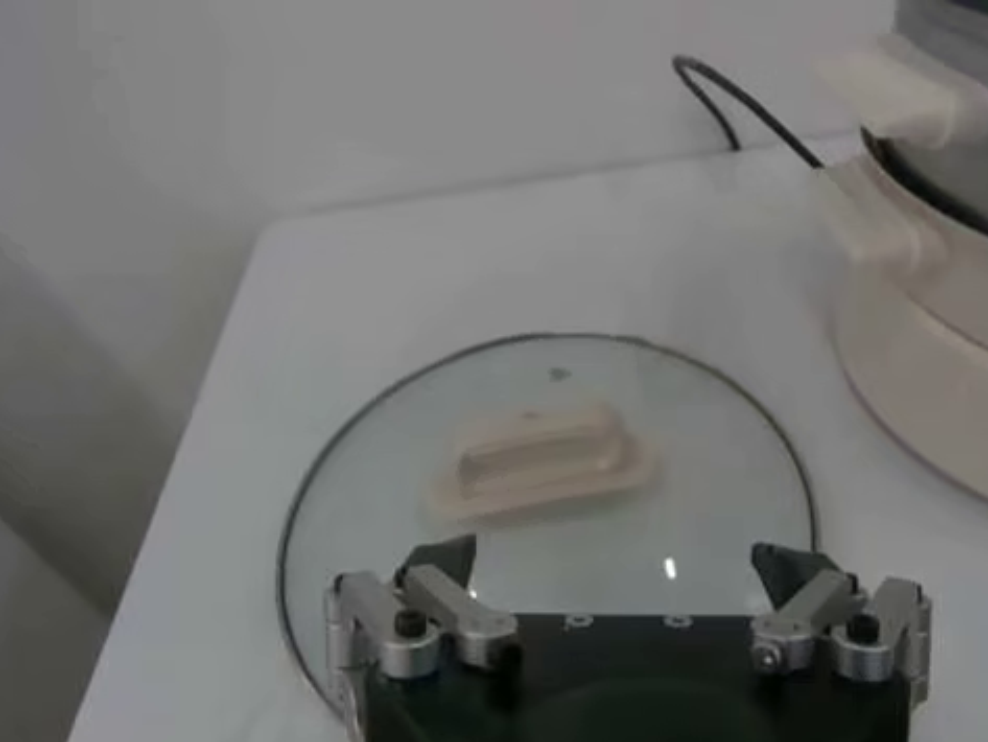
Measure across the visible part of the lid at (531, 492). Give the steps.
Physical size ≈ 27.5 cm
Edges: (285, 535), (790, 449)
Size in pixels = sqrt((790 - 285)^2 + (535 - 449)^2) = 512 px
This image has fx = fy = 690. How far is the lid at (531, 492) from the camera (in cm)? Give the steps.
Distance from the camera = focal length * physical size / size in pixels = 690 * 27.5 / 512 = 37.1 cm
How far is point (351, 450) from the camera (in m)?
0.399
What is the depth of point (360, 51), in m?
0.537
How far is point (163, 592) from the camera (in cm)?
34.5
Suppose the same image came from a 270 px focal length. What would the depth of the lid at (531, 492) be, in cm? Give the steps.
Distance from the camera = focal length * physical size / size in pixels = 270 * 27.5 / 512 = 14.5 cm
